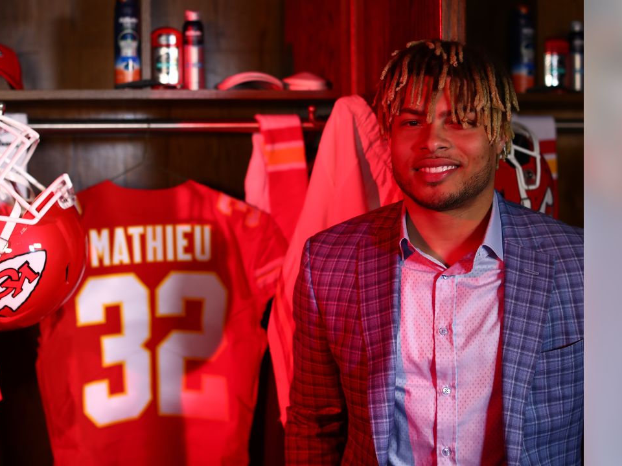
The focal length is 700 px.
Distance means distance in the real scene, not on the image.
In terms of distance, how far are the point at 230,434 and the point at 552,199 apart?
3.20 ft

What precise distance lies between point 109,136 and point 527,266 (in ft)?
4.51

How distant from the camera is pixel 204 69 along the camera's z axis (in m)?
2.02

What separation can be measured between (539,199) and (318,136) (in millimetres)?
653

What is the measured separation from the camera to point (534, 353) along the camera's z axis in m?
1.07

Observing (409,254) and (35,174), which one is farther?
(35,174)

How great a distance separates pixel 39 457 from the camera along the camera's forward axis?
82.0 inches

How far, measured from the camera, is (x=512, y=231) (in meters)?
1.17

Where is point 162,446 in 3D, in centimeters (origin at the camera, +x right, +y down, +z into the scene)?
(-37, 53, 173)

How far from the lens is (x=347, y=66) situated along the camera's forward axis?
1.79 meters

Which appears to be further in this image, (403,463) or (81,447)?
(81,447)

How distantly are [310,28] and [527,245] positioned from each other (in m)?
1.12

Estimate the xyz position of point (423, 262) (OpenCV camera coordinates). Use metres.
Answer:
(0.19, 0.05, 1.18)

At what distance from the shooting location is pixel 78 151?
206cm

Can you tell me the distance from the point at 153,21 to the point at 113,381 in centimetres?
110

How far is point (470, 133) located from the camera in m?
1.12

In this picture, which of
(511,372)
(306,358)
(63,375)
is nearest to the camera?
(511,372)

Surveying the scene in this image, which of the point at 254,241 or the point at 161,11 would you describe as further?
the point at 161,11

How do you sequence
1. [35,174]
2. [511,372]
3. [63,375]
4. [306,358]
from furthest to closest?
[35,174] > [63,375] > [306,358] > [511,372]

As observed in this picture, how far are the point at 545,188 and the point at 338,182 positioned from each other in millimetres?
515

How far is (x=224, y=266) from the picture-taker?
177 cm

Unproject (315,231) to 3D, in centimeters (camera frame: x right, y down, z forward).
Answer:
(1, 0, 155)

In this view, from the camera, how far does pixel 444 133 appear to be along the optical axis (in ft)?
3.70
